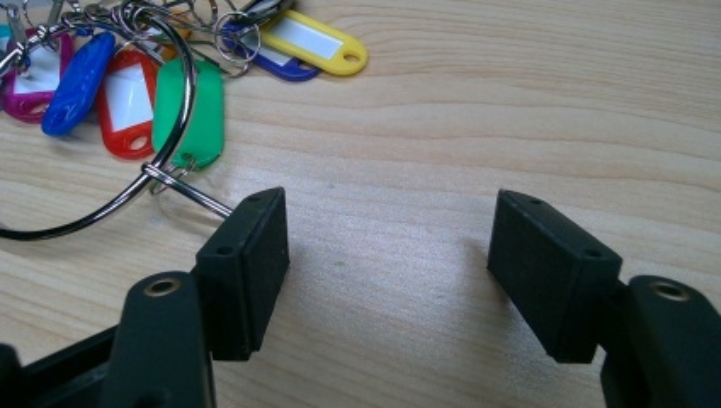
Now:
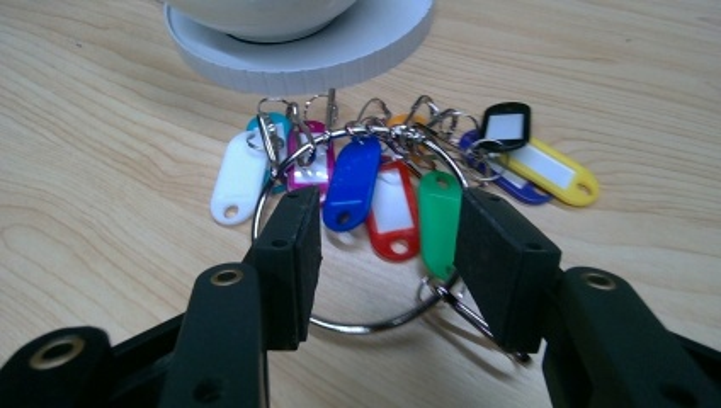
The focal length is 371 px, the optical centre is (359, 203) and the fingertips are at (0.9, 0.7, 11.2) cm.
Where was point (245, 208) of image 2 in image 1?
out of view
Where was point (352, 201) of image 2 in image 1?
[71, 102]
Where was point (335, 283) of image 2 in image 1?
[57, 194]
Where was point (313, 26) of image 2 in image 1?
out of view
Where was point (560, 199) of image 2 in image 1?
[326, 71]
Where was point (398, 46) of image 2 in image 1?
out of view
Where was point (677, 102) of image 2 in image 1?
out of view
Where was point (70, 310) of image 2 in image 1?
out of view
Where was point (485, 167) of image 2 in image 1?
[243, 48]
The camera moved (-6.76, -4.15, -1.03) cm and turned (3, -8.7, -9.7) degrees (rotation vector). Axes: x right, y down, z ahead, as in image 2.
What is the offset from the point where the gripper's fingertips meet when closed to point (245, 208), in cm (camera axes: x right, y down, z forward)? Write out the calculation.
In image 1: out of view, so can't triangulate
Estimated depth ≈ 15.7 cm
Right of the camera = (x - centre x) * depth / focal length = (245 - 359) * 15.7 / 371 = -4.8 cm
Down from the camera = (y - centre y) * depth / focal length = (208 - 203) * 15.7 / 371 = 0.2 cm
Offset = (right, down, depth) - fingertips = (-4.8, 0.2, 15.7) - (0.9, 0.7, 11.2) = (-5.7, -0.5, 4.5) cm
Between the fingers? no
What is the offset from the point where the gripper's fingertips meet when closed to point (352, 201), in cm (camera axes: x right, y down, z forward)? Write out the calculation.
In image 1: (71, 102)
Lens distortion: small
Corrected for the turn = (71, 102) rotated by (-3, 8.7, 9.7) degrees = (172, 93)
Shift in x = 172 - 352 = -180 px
Pixels from centre = 172 - 359 = -187 px
Depth = (focal length * move right - pixels from centre * move ahead) / shift = (371 * (-6.76) - (-187) * (-1.03)) / (-180) = (-2507.96 - 192.61) / (-180) = -2700.57 / (-180) = 15.0 cm
Right of the camera = (x - centre x) * depth / focal length = (352 - 359) * 15.0 / 371 = -0.3 cm
Down from the camera = (y - centre y) * depth / focal length = (201 - 203) * 15.0 / 371 = -0.1 cm
Offset = (right, down, depth) - fingertips = (-0.3, -0.1, 15.0) - (0.9, 0.7, 11.2) = (-1.2, -0.8, 3.8) cm
Between the fingers? no
